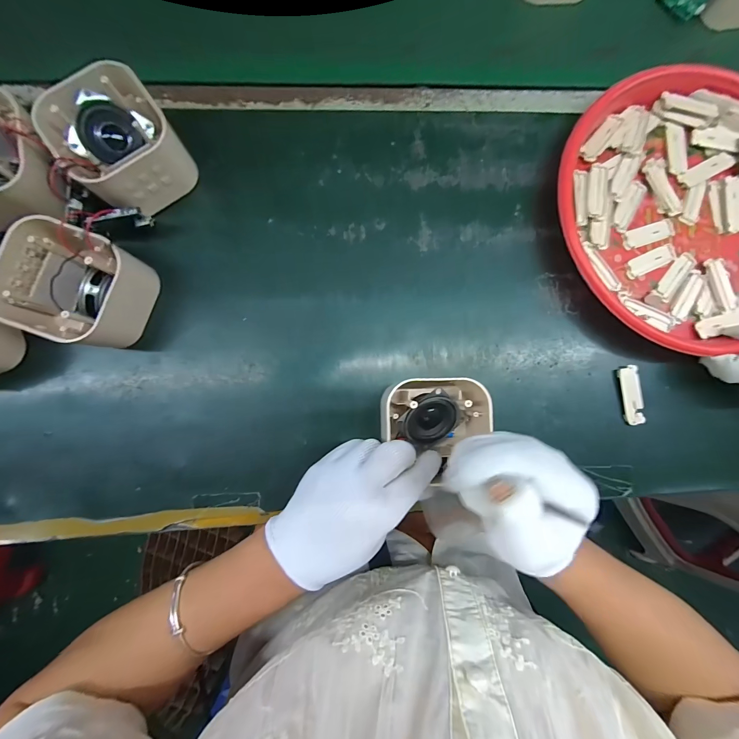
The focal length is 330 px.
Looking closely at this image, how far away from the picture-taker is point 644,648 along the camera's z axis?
9.98 inches

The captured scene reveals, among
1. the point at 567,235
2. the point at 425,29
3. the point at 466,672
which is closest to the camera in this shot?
the point at 466,672

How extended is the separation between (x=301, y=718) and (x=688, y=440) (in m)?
0.417

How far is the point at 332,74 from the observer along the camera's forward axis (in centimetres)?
42.0

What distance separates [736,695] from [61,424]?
592 mm

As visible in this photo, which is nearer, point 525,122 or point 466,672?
point 466,672

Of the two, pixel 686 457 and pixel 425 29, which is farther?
pixel 425 29

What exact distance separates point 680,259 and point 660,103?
168 mm

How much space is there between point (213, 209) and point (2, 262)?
6.56 inches

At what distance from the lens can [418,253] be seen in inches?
13.37

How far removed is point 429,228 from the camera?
34.0cm

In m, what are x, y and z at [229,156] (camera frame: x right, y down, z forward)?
(-0.139, -0.211, 0.326)

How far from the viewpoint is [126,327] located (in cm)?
29.0

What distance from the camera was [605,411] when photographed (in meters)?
0.342

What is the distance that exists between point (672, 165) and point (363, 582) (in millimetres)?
533

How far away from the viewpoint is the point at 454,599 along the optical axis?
0.771ft

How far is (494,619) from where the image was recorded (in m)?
0.221

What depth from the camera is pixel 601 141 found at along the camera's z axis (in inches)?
13.53

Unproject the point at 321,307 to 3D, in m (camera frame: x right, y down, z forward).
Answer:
(-0.048, -0.063, 0.330)

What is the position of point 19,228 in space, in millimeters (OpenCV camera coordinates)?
(-276, -111, 259)

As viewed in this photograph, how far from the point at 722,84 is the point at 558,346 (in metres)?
0.320

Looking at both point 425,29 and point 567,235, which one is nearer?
point 567,235

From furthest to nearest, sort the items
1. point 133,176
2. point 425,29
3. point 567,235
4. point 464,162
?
point 425,29 → point 464,162 → point 567,235 → point 133,176
